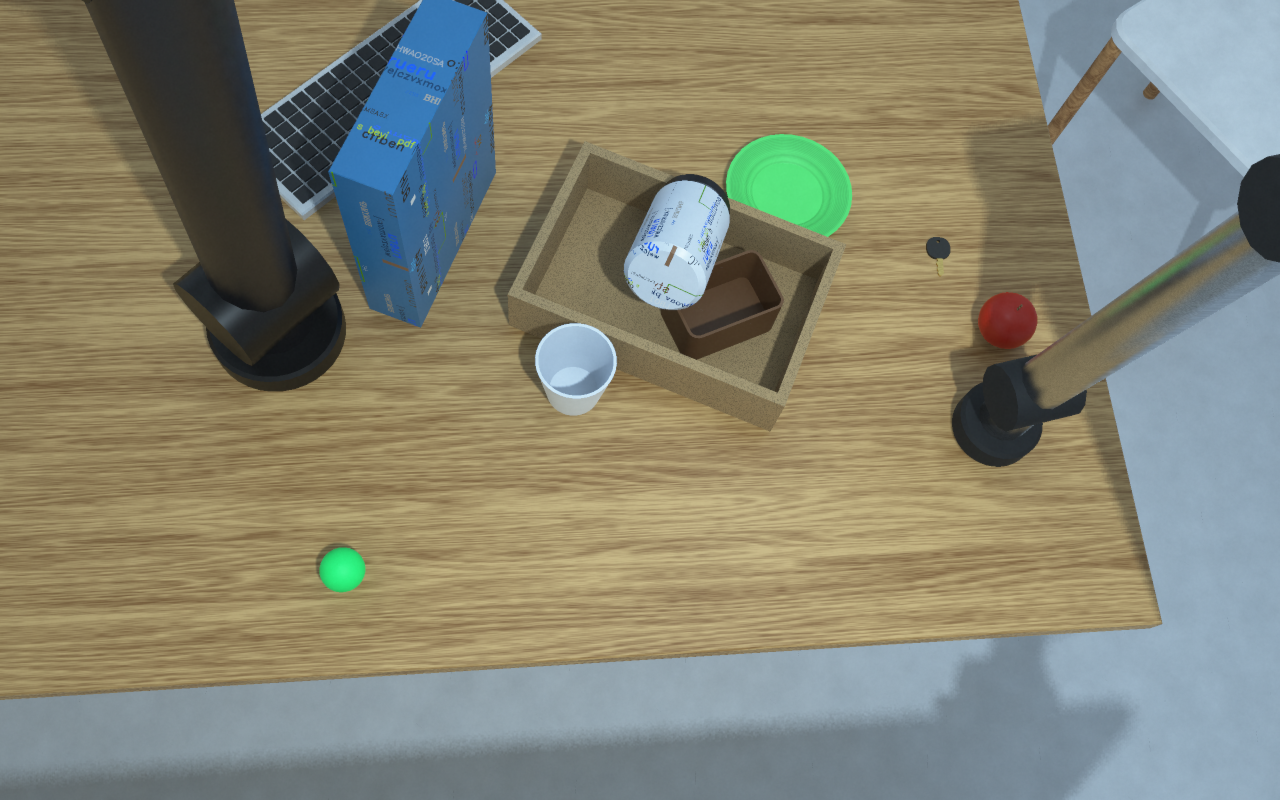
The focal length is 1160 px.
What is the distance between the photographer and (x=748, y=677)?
1899 millimetres

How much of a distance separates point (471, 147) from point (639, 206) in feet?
0.711

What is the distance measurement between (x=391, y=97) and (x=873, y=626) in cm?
68.1

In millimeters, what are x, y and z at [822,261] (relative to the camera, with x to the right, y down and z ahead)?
(197, -149, 1252)

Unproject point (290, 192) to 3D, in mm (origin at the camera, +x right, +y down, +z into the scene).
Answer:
(-379, -225, 1259)

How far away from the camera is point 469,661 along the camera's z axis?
111.2 cm

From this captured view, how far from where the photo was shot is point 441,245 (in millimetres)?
1191

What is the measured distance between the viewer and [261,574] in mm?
1125

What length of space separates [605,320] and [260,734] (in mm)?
988

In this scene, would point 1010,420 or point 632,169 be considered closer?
point 1010,420

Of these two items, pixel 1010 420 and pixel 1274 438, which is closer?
pixel 1010 420

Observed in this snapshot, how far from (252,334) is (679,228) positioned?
0.414m

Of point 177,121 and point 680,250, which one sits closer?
point 177,121

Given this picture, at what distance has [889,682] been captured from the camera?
1916 mm

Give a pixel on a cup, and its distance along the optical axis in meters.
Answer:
(575, 367), 1.226 meters

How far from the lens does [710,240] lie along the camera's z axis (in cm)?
114.9

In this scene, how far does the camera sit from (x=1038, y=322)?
51.12 inches

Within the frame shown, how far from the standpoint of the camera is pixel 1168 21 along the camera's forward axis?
1.876 metres

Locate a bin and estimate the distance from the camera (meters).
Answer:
(727, 304), 1.266 meters
